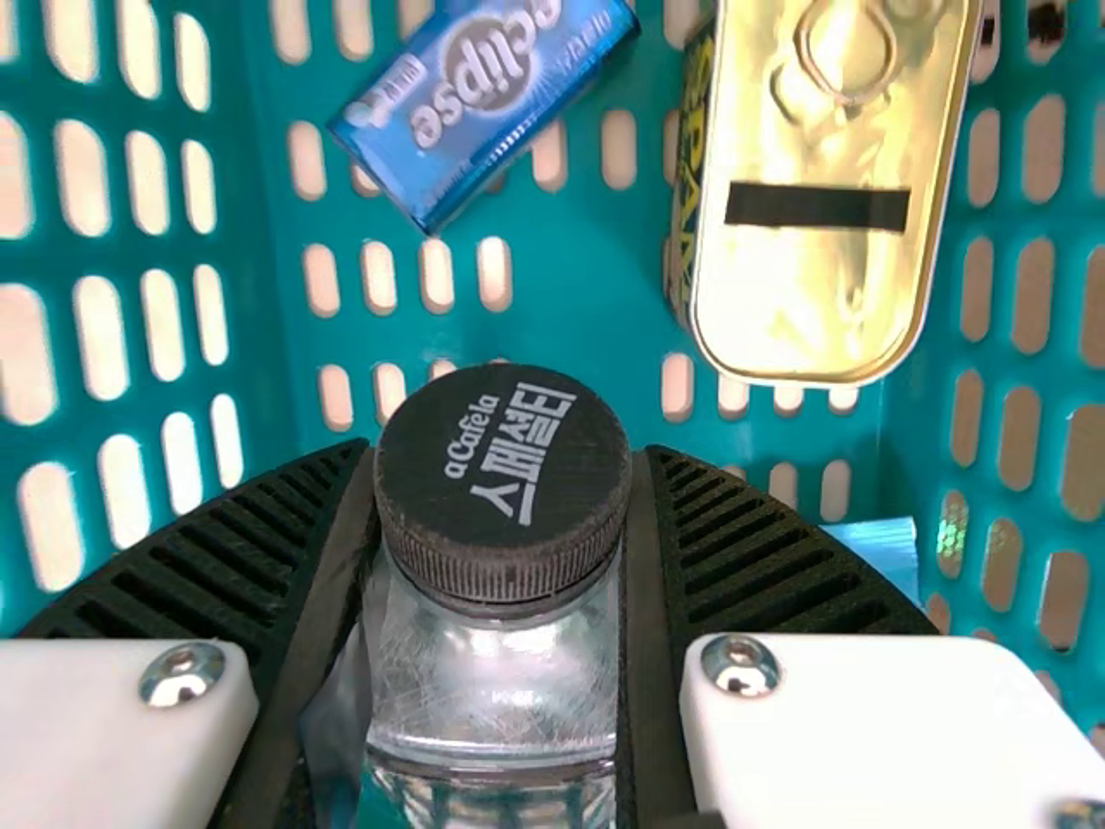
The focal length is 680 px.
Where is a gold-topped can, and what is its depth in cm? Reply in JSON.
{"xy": [831, 215], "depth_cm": 15.3}
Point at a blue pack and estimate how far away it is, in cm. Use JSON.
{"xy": [487, 99], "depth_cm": 16.9}
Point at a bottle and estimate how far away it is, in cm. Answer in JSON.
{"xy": [498, 665], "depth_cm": 10.0}
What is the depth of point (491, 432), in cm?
10.6
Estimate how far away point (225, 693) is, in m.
0.063
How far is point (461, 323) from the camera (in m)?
0.209
